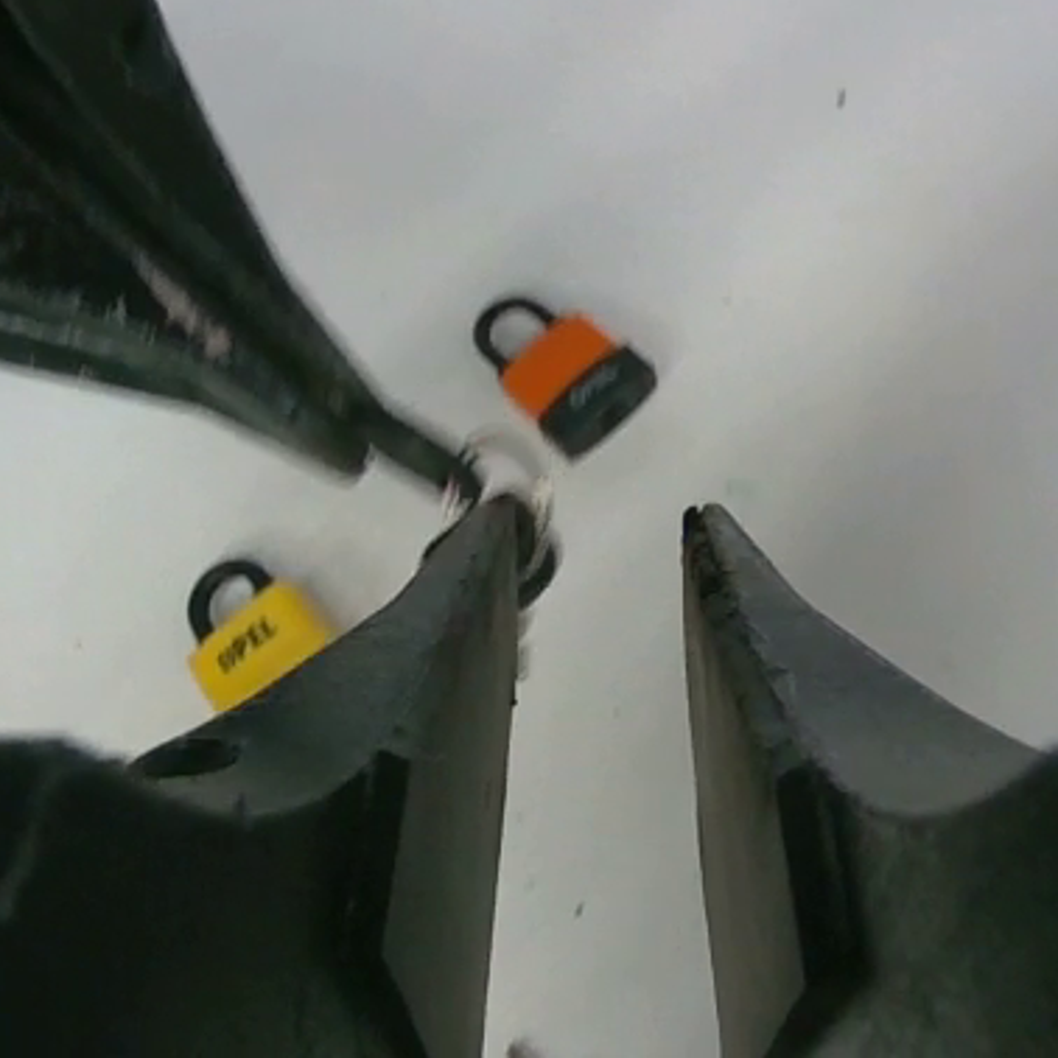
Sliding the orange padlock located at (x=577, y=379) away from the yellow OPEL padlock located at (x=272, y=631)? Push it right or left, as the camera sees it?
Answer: right
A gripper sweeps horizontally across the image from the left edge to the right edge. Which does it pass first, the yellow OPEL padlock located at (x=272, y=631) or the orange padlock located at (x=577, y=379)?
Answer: the yellow OPEL padlock
